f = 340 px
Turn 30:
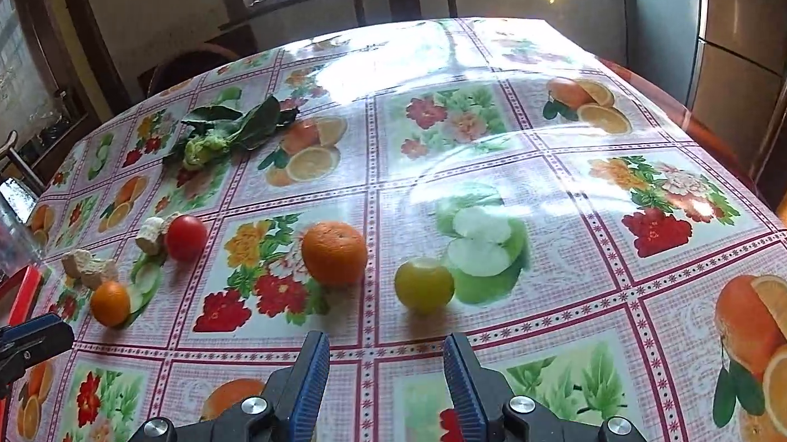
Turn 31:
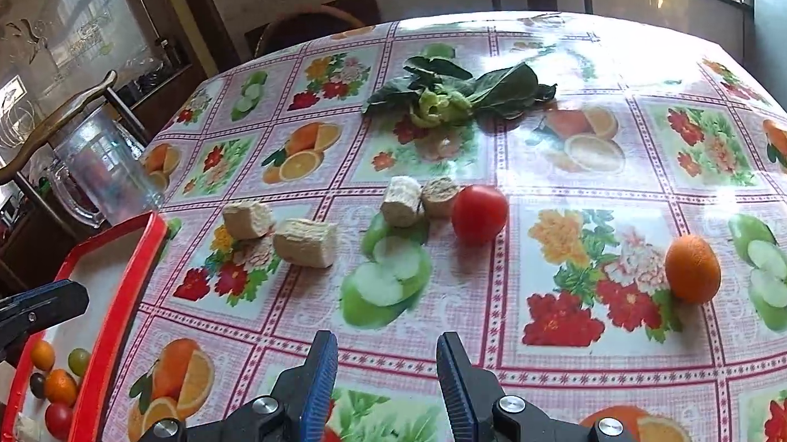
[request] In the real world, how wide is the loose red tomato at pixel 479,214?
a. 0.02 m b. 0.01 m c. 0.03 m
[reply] c.
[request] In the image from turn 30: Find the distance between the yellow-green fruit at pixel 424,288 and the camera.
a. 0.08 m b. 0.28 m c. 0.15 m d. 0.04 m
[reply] c.
